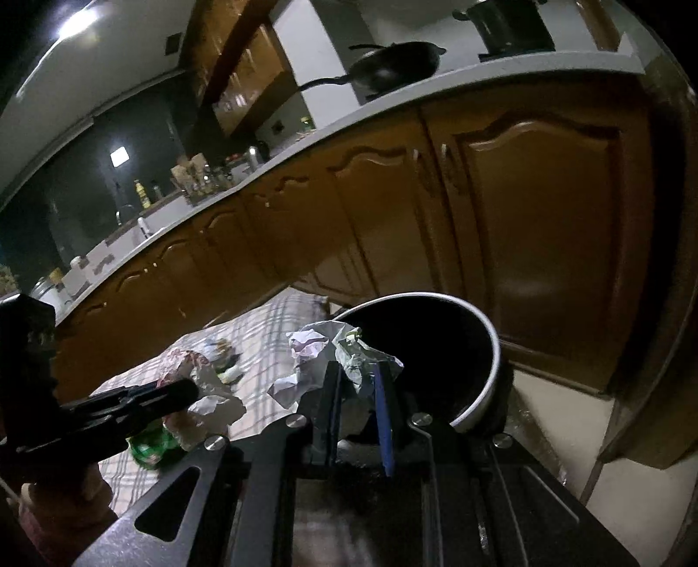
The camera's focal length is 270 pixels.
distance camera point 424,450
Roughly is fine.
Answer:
roughly 0.07 m
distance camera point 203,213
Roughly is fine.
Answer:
roughly 1.24 m
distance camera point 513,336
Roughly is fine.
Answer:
roughly 0.57 m
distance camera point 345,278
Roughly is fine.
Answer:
roughly 1.02 m
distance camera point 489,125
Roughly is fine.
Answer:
roughly 0.34 m
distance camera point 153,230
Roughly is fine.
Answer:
roughly 1.37 m
